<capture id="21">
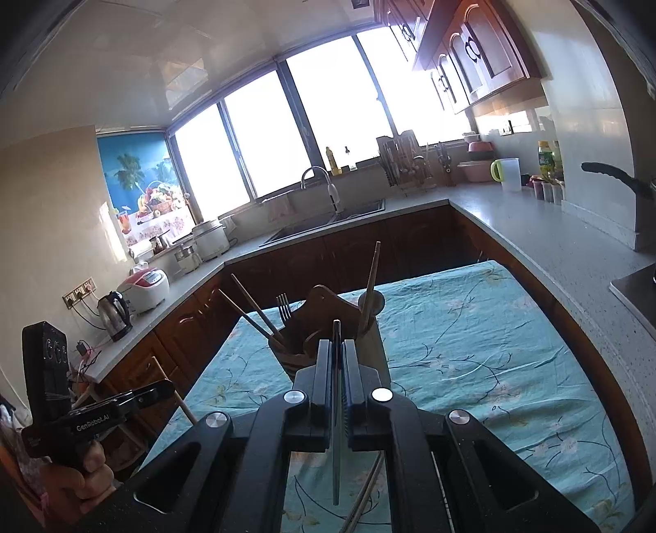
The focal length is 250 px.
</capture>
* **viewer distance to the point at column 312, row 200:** 181.3cm
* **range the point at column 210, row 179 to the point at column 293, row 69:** 128.5cm
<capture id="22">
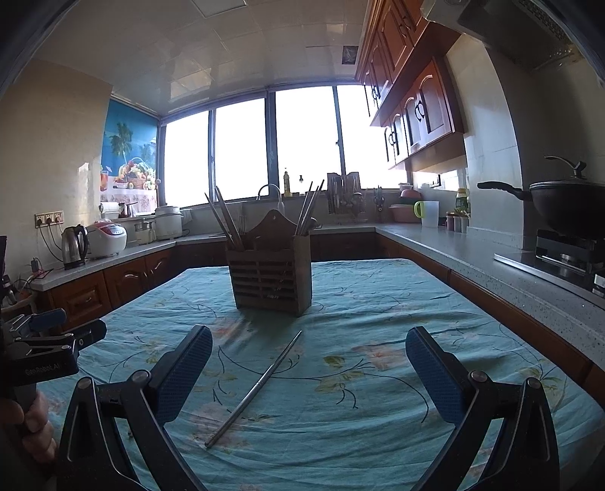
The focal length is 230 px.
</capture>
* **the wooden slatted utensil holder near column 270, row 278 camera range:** 39.9cm
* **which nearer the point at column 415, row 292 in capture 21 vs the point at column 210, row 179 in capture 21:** the point at column 415, row 292 in capture 21
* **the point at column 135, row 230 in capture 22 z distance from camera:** 158.3cm
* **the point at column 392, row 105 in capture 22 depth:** 131.9cm
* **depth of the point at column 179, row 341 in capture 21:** 110.8cm
